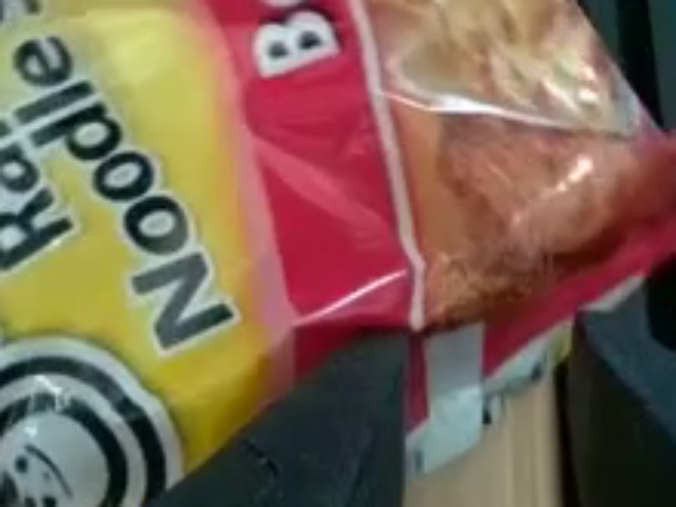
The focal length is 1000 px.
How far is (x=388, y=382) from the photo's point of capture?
0.288 feet

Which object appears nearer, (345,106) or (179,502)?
(179,502)

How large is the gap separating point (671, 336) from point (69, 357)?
8.4 cm

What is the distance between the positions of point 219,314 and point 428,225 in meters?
0.024

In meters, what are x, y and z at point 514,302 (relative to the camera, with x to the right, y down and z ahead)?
(0.020, 0.005, 0.111)

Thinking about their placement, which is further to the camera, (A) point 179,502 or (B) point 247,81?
(B) point 247,81

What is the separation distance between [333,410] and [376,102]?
41mm

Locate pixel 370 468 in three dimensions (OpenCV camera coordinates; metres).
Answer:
(0.003, 0.016, 0.075)

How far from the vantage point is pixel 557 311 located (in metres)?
0.116

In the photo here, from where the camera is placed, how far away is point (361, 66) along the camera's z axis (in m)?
0.111

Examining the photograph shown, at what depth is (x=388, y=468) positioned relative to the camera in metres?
0.084

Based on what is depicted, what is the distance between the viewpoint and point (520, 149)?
112 mm

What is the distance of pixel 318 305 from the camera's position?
102mm

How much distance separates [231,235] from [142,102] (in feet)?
0.058

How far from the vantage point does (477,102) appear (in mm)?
113

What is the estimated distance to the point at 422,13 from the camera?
0.116 m

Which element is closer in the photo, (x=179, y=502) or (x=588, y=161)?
(x=179, y=502)
